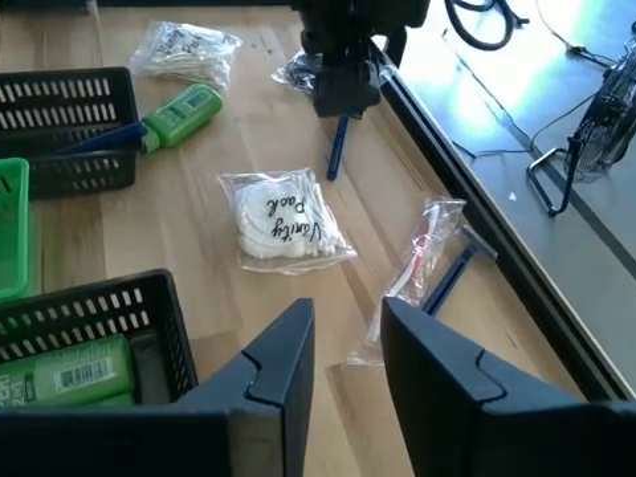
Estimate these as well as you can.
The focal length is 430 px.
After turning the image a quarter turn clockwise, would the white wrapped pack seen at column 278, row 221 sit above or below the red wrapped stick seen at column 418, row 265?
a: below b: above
b: above
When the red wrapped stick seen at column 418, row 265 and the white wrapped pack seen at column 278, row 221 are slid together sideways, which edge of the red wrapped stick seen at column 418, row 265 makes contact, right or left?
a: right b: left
b: left
